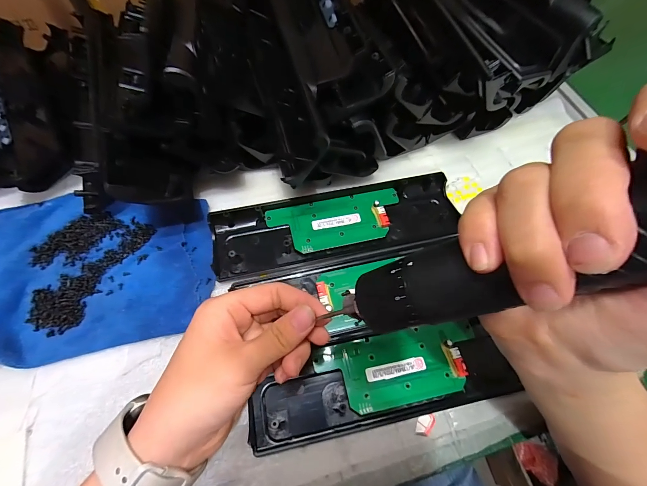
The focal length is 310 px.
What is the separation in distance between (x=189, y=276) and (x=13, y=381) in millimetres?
153

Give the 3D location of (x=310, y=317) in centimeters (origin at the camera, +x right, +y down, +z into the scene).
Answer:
(-0.8, 4.7, 19.2)

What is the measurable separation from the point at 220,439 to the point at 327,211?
0.687ft

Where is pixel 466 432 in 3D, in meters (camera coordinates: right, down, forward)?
(0.113, 0.150, 0.242)

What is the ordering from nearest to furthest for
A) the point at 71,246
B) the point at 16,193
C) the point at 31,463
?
the point at 31,463 → the point at 71,246 → the point at 16,193

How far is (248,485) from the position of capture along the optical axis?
0.727ft

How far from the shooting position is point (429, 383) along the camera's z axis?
0.799ft

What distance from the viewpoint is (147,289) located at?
276 millimetres

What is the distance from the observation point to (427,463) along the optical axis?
0.233 meters

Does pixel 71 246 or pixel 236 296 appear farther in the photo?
pixel 71 246

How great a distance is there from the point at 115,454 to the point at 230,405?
0.061 m

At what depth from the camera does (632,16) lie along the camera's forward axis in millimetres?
871

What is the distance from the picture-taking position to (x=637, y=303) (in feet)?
0.327

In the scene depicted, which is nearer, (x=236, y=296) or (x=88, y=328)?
(x=236, y=296)

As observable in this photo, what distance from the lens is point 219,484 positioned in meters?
0.221

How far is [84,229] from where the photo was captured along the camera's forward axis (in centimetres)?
30.1

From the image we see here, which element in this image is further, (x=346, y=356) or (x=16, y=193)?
(x=16, y=193)

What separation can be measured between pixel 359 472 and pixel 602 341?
7.74 inches

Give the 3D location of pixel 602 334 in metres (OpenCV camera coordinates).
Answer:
(0.098, 0.032, 0.108)

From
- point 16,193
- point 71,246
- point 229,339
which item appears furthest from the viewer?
point 16,193

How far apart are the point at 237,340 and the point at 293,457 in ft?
0.373

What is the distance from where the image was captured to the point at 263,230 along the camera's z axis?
0.305m

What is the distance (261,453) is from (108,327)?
0.166 m
